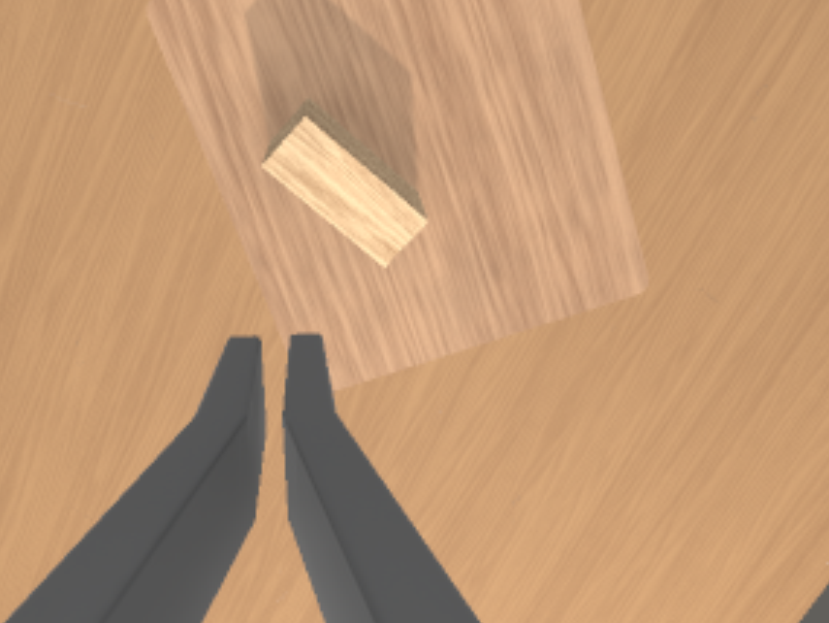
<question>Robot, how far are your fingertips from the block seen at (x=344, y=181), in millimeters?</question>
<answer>303 millimetres</answer>
